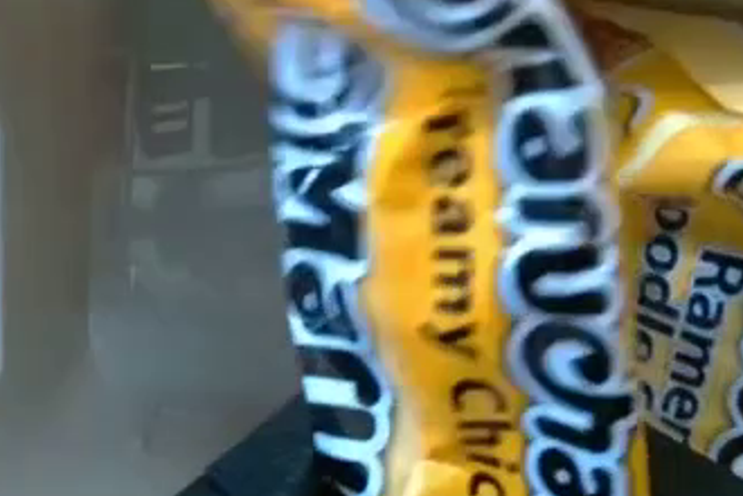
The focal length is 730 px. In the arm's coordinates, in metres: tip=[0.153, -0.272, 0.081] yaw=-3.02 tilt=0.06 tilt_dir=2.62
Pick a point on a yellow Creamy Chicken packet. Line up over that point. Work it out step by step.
Yellow Creamy Chicken packet: pixel (435, 332)
Spot straight below the gripper: (451, 413)
Gap right in the image ~ -0.006 m
Gap up in the image ~ 0.028 m
Image right, in the arm's axes = (cos(yaw), sin(yaw)) = (cos(-3.02), sin(-3.02)) = (-0.993, -0.121)
Image up, in the arm's axes = (-sin(yaw), cos(yaw)) = (0.121, -0.993)
Move = gap right * image right + gap up * image up = -0.006 * (-0.993, -0.121) + 0.028 * (0.121, -0.993) = (0.009, -0.027) m
New position = tip + move = (0.153, -0.272) + (0.009, -0.027) = (0.162, -0.299) m
Distance to move = sqrt(0.009**2 + (-0.027)**2) = 0.028 m
Lined up before moving (within 0.02 m)? 0.028 >= 0.02, so no
